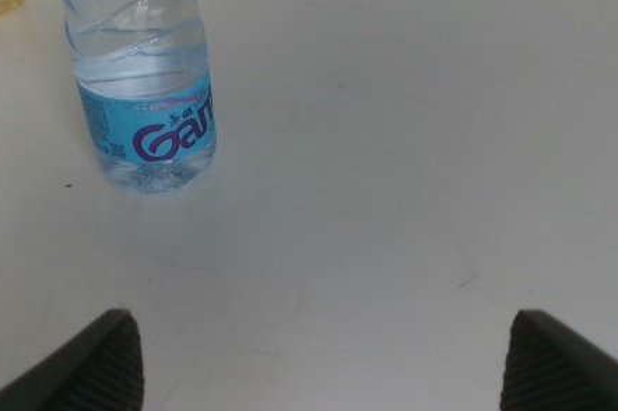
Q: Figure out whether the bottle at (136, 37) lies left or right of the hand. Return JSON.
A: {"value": "left"}
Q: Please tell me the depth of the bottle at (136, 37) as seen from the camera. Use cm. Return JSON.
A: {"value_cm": 27.9}
